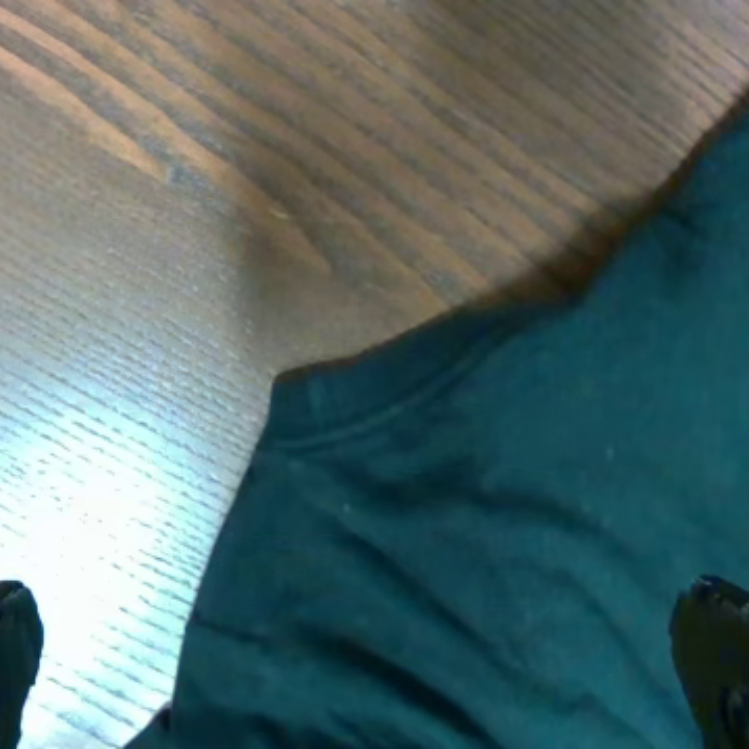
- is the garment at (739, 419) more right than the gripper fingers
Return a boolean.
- True
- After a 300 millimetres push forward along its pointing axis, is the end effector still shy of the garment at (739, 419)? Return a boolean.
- False
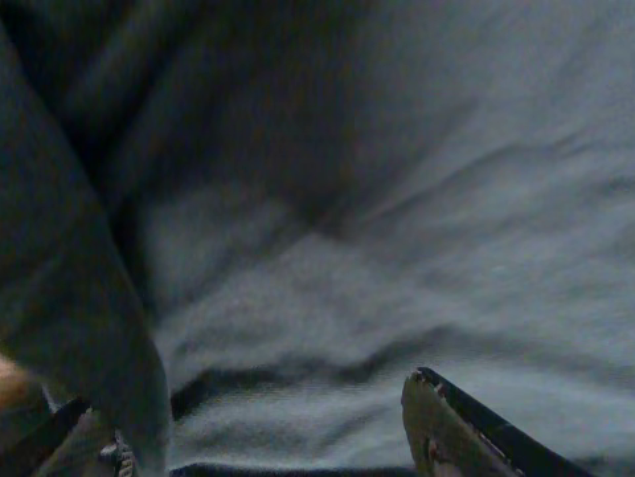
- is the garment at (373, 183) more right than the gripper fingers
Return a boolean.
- True
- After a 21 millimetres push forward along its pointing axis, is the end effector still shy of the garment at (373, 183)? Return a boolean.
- True
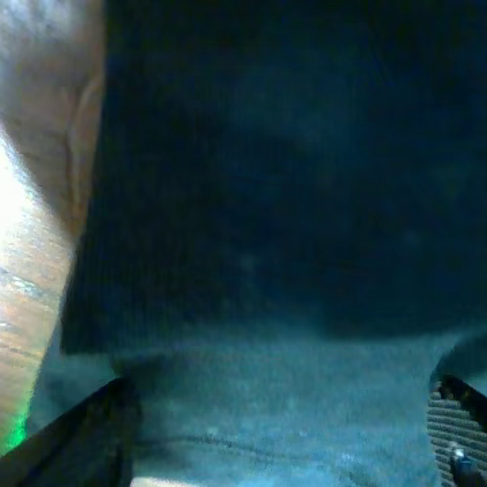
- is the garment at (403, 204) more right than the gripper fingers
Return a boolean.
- True
